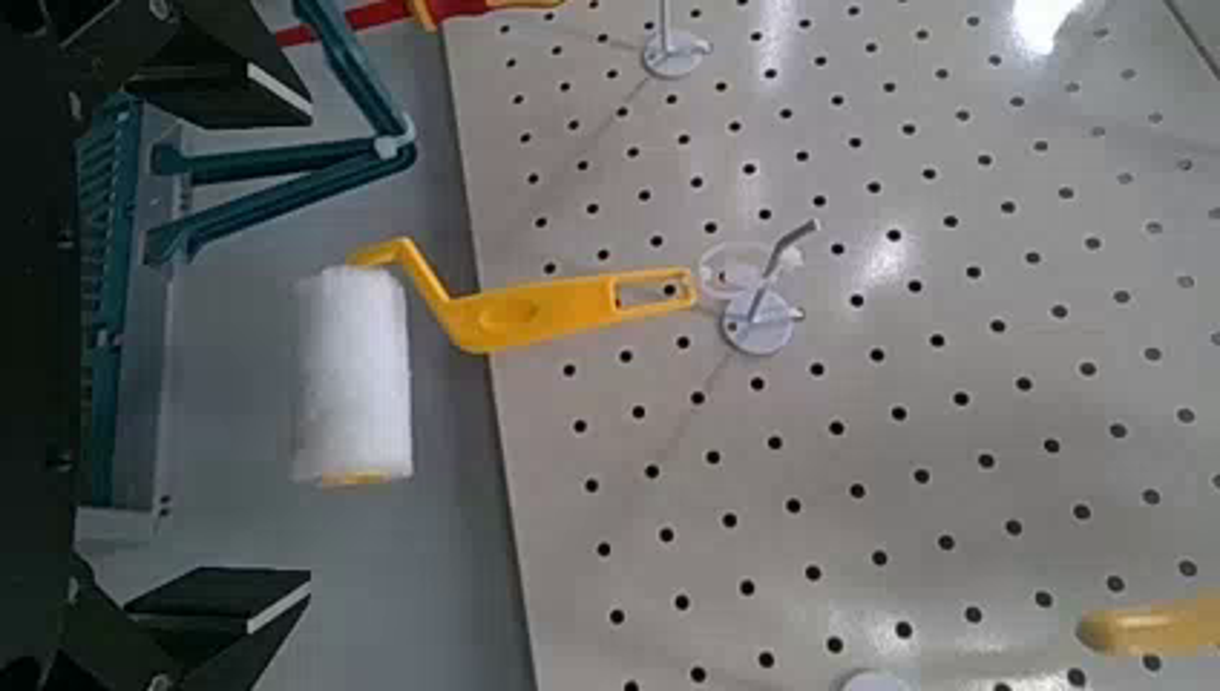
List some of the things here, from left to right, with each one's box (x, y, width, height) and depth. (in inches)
teal plastic crate: [78, 95, 63, 412]; 11.3 in
yellow paint roller: [293, 239, 403, 248]; 8.8 in
white pegboard: [446, 0, 774, 691]; 10.9 in
metal pegboard hook: [642, 0, 69, 78]; 14.3 in
metal pegboard hook: [722, 219, 98, 135]; 11.9 in
yellow tool handle: [1076, 593, 144, 63]; 6.5 in

